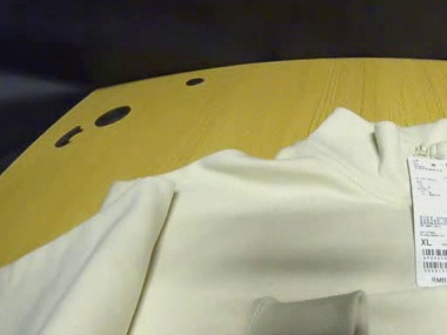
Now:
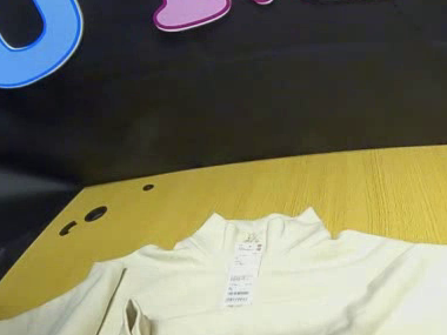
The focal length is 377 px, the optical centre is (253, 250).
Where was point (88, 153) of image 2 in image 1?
[113, 36]
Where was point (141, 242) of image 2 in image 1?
[200, 151]
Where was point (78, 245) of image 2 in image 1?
[86, 158]
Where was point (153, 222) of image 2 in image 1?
[212, 125]
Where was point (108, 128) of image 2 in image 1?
out of view
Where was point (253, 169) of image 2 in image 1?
[365, 69]
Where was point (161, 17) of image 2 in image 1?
out of view
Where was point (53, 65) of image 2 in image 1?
out of view
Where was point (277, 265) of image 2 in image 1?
out of view
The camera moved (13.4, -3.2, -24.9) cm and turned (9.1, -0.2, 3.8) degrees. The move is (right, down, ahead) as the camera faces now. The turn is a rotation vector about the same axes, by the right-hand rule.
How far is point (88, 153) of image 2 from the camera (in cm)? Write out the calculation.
In image 1: (113, 36)
Lens distortion: too large to triangulate
Depth ≈ 72.0 cm
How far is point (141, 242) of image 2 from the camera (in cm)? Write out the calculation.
In image 1: (200, 151)
Lens distortion: too large to triangulate
Depth ≈ 60.8 cm
